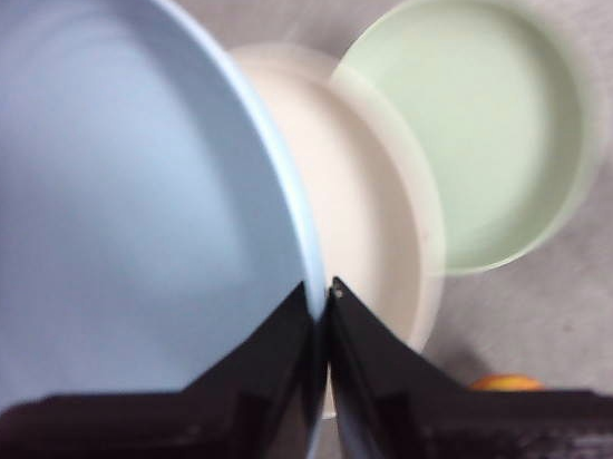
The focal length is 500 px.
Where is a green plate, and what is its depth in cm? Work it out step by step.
Pixel: (487, 86)
Endpoints: (423, 149), (578, 69)
Size in the image = √((578 - 423)² + (149 - 69)²) = 174 px
True size ≈ 11.5 cm
Depth = focal length · true size / size in the image = 500 · 11.5 / 174 = 33.0 cm
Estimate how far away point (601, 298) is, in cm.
47.2
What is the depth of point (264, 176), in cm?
13.9
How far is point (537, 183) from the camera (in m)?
0.35
